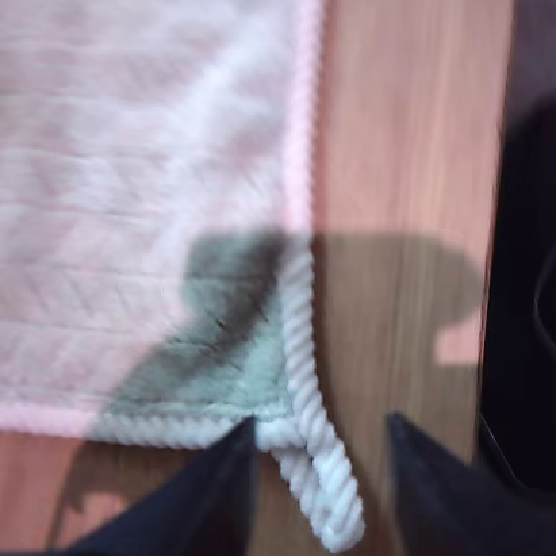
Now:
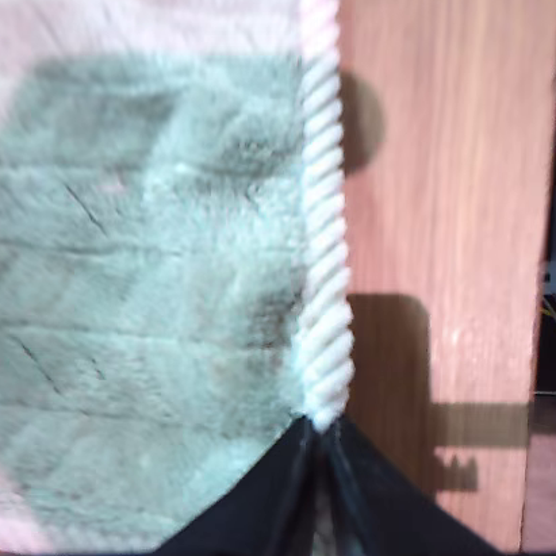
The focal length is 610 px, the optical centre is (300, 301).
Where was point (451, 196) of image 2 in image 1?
[411, 187]
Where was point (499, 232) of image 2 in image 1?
[449, 216]
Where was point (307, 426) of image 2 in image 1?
on the gripper
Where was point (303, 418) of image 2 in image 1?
on the gripper
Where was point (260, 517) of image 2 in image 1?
on the gripper
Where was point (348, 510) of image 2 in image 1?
on the gripper
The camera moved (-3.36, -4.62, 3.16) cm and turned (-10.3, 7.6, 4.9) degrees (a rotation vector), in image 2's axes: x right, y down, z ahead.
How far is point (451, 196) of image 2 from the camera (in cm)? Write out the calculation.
Match in image 1: (411, 187)
Lens distortion: small
Corrected for the turn = (411, 187) rotated by (10.3, -7.6, -4.9) degrees = (317, 65)
Shift in x = 317 - 451 = -134 px
Pixels from centre = 317 - 300 = 17 px
Depth = (focal length × move right - pixels from centre × move ahead) / shift = (610 × (-3.36) - 17 × 3.16) / (-134) = (-2049.6 - 53.72) / (-134) = -2103.32 / (-134) = 15.7 cm
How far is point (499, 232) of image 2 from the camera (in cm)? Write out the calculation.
Match in image 1: (449, 216)
Lens distortion: small
Corrected for the turn = (449, 216) rotated by (10.3, -7.6, -4.9) degrees = (357, 94)
Shift in x = 357 - 499 = -142 px
Pixels from centre = 357 - 300 = 57 px
Depth = (focal length × move right - pixels from centre × move ahead) / shift = (610 × (-3.36) - 57 × 3.16) / (-142) = (-2049.6 - 180.12) / (-142) = -2229.72 / (-142) = 15.7 cm
